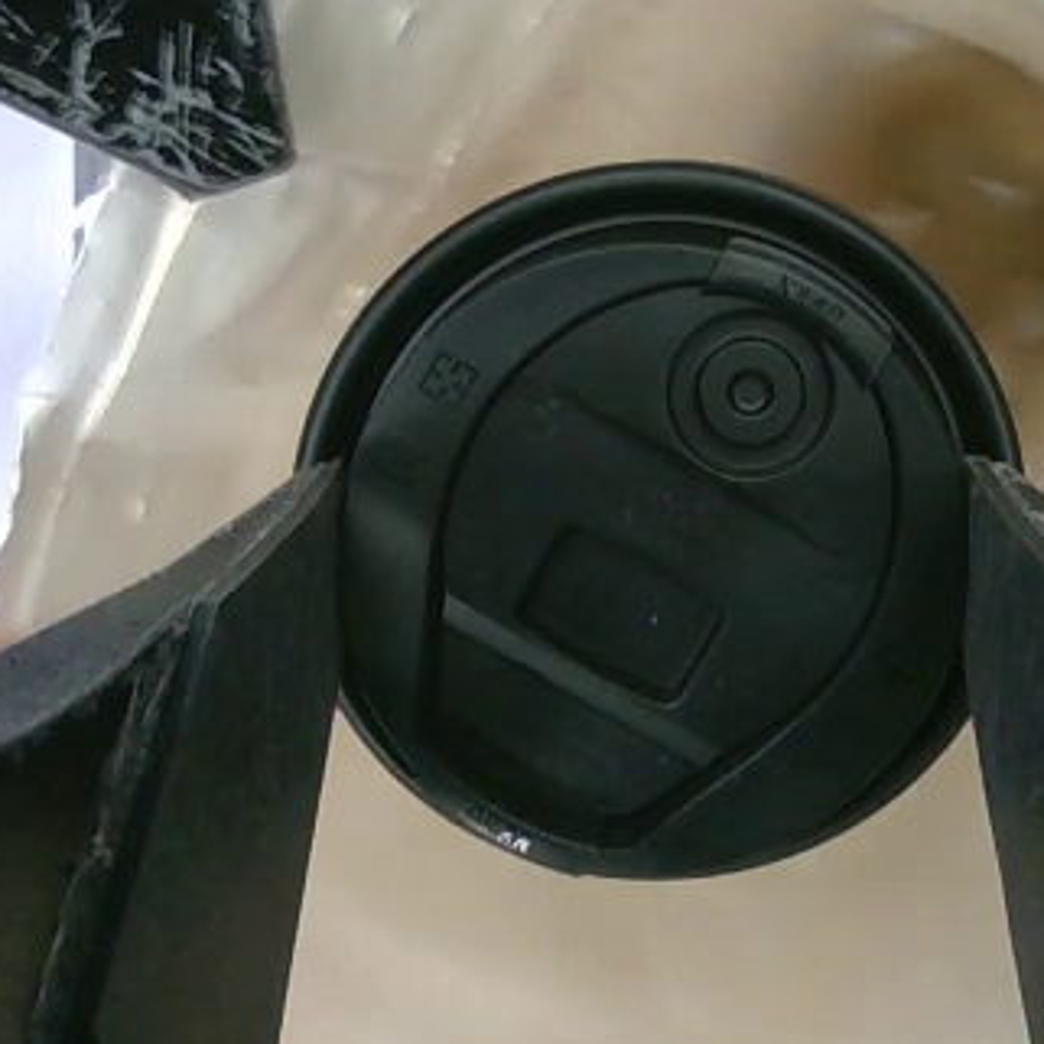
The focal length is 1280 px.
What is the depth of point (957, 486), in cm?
14.2
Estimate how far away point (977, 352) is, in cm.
14.6
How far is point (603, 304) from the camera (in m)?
0.141
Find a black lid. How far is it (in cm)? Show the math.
Position in the image: (661, 414)
Opposite edges: (616, 170), (726, 867)
Span in pixels = sqrt((726 - 616)^2 + (867 - 170)^2) = 706 px
Real span: about 8.0 cm
Distance = focal length * real span / span in pixels = 1280 * 8.0 / 706 = 14.5 cm
